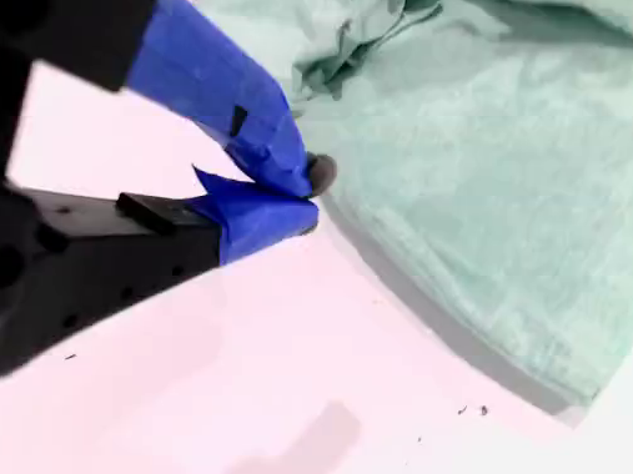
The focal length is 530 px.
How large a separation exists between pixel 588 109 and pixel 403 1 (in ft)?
0.326

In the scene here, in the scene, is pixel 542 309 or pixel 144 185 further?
pixel 144 185

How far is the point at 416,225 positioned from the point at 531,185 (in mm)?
45

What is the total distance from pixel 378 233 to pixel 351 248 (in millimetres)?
13

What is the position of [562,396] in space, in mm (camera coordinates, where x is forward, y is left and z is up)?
(161, -75, -53)

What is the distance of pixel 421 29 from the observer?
0.786ft

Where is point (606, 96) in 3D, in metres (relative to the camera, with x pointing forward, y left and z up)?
(0.196, -0.109, 0.058)

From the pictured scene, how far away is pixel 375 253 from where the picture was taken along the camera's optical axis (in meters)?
0.204

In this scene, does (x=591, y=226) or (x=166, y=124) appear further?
(x=166, y=124)

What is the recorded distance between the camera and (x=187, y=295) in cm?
22.9

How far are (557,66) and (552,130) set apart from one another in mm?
33

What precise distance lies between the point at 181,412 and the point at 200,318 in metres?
0.038

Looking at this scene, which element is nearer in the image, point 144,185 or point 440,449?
point 440,449

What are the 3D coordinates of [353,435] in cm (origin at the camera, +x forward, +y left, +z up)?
(18.1, -1.3, -7.3)

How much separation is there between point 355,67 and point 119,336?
0.164m

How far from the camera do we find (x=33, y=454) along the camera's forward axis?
0.226m

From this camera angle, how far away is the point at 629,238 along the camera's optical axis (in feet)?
0.567

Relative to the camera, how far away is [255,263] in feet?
0.731

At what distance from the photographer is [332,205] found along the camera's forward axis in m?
0.220

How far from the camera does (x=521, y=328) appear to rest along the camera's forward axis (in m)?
0.171

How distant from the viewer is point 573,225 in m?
0.181
